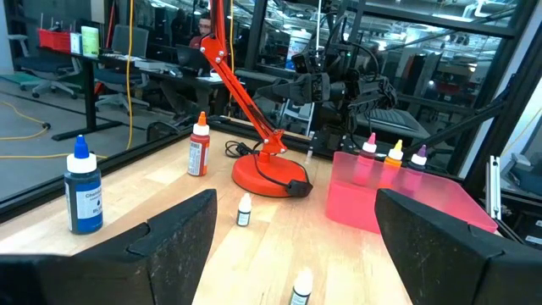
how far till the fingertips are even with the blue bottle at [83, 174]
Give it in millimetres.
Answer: 180
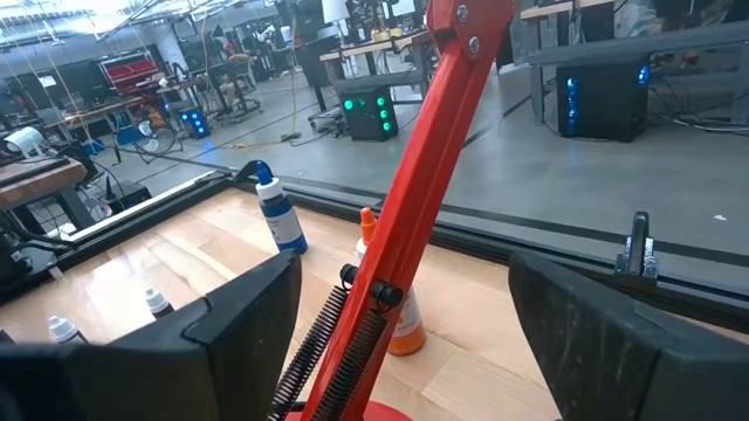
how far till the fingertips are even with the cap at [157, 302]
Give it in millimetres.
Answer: 230
